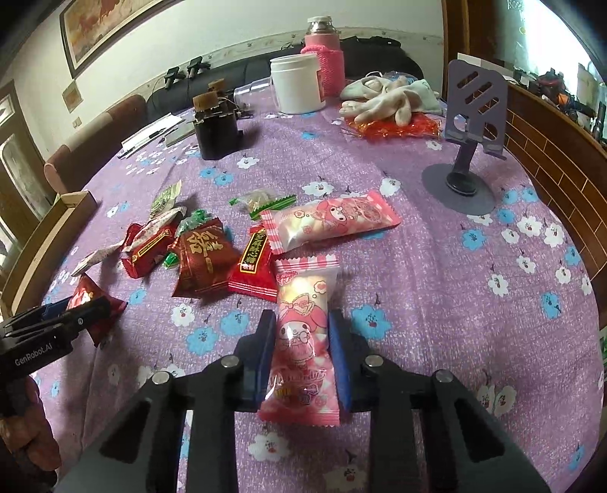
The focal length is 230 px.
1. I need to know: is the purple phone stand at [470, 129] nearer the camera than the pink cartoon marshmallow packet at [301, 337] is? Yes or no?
No
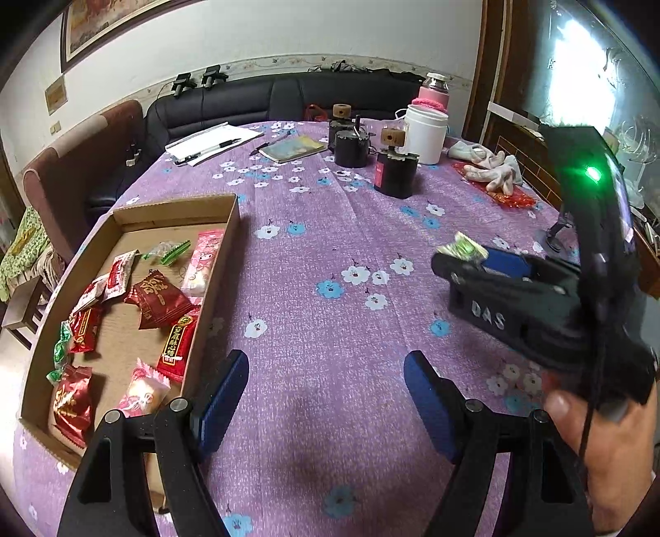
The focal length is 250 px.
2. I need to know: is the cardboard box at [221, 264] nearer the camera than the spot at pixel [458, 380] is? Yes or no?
No
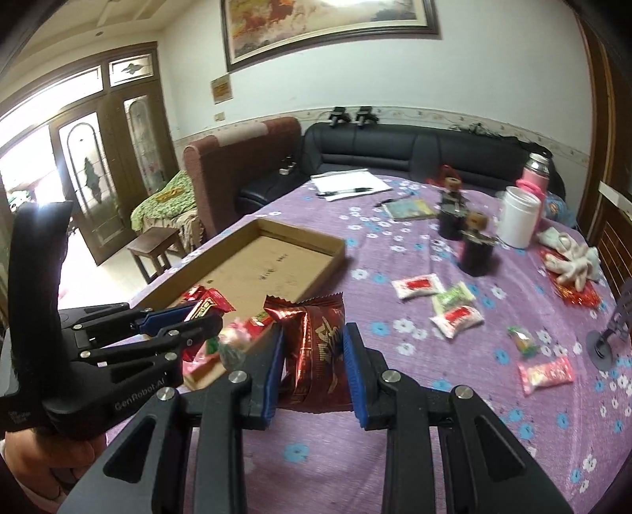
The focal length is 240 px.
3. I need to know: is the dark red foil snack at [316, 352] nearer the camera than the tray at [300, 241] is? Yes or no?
Yes
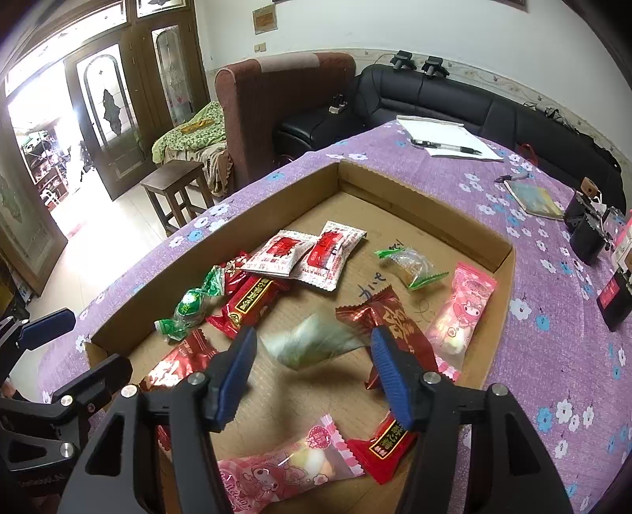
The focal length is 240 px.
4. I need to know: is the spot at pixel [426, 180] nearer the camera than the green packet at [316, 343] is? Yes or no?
No
